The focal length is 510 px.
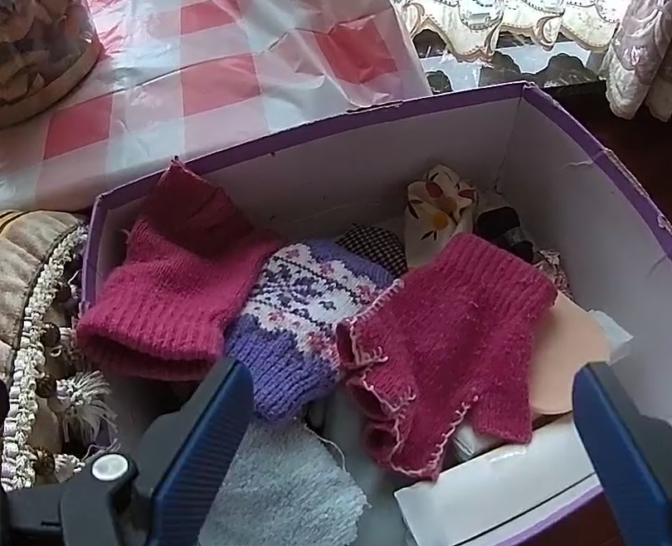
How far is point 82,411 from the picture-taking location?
0.201 m

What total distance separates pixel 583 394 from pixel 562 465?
0.194 meters

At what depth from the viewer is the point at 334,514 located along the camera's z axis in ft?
0.730

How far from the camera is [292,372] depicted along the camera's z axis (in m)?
0.243

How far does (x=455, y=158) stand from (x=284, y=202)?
0.422 feet

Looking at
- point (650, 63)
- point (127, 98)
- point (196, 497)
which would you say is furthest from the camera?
point (650, 63)

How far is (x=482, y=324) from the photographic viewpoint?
29.3 centimetres

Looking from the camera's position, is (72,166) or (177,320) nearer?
(177,320)

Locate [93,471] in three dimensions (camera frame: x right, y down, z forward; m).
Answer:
(-0.043, 0.035, 0.077)

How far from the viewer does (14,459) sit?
5.77 inches

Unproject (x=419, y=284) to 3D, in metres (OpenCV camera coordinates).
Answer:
(0.049, 0.007, 0.302)

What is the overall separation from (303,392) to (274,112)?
18.4 cm

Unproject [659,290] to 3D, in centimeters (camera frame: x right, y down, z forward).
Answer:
(19.0, 1.4, 26.0)

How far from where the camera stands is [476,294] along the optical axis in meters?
0.298

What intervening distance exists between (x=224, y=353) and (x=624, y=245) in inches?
9.61

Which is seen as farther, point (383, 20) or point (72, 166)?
point (383, 20)

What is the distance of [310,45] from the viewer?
0.346 m

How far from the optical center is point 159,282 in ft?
0.861

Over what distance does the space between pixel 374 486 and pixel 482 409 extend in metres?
0.075

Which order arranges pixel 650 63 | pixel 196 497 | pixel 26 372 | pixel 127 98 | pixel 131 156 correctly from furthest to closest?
pixel 650 63
pixel 127 98
pixel 131 156
pixel 26 372
pixel 196 497

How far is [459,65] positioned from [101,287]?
1.066 meters

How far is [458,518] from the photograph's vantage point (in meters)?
0.243

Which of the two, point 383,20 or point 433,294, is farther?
point 383,20
